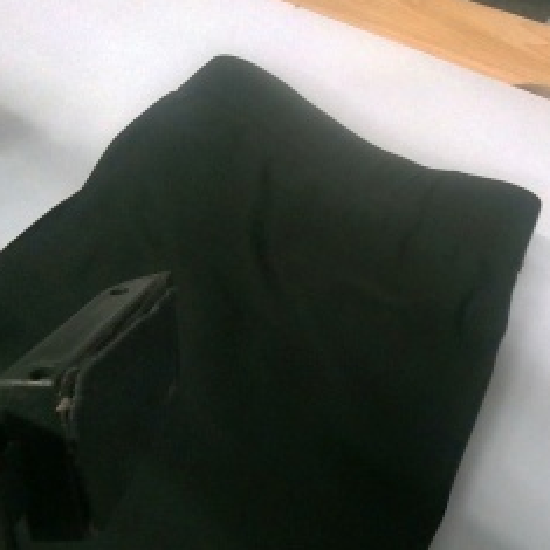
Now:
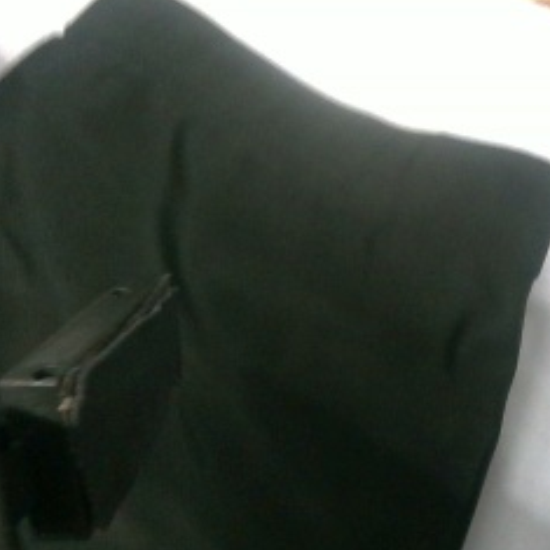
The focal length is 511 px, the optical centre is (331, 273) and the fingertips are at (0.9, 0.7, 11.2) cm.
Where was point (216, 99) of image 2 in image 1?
[294, 145]
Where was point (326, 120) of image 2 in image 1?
[373, 160]
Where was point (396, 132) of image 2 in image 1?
[422, 169]
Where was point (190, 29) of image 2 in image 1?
[275, 91]
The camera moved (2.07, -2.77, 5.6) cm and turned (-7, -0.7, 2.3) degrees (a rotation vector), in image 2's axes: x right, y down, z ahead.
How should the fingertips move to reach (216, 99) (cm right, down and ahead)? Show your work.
Match in image 1: (294, 145)
Lens distortion: small
With the camera's turn undone = (294, 145) rotated by (7, 0.7, -2.3) degrees = (292, 78)
Disparity in x = 292 − 216 = 76 px
Pixels from centre = 292 − 331 = -39 px
Depth = (focal length × move right − pixels from centre × move ahead) / disparity = (511 × 2.07 − (-39) × 5.6) / 76 = (1057.77 − (-218.4)) / 76 = 1276.17 / 76 = 16.8 cm
Right of the camera = (x − centre x) × depth / focal length = (216 − 331) × 16.8 / 511 = -3.8 cm
Down from the camera = (y − centre y) × depth / focal length = (99 − 273) × 16.8 / 511 = -5.7 cm
Offset = (right, down, depth) − fingertips = (-3.8, -5.7, 16.8) − (0.9, 0.7, 11.2) = (-4.7, -6.4, 5.6) cm
Would the fingertips close on that exact spot? no
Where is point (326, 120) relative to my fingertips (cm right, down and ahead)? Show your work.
Match in image 1: (373, 160)
Lens distortion: small
With the camera's turn undone = (373, 160) rotated by (7, 0.7, -2.3) degrees = (375, 90)
Disparity in x = 375 − 326 = 49 px
Pixels from centre = 375 − 331 = 44 px
Depth = (focal length × move right − pixels from centre × move ahead) / disparity = (511 × 2.07 − 44 × 5.6) / 49 = (1057.77 − 246.4) / 49 = 811.37 / 49 = 16.6 cm
Right of the camera = (x − centre x) × depth / focal length = (326 − 331) × 16.6 / 511 = -0.2 cm
Down from the camera = (y − centre y) × depth / focal length = (120 − 273) × 16.6 / 511 = -5.0 cm
Offset = (right, down, depth) − fingertips = (-0.2, -5.0, 16.6) − (0.9, 0.7, 11.2) = (-1.1, -5.7, 5.4) cm
Would the fingertips close on that exact spot? no
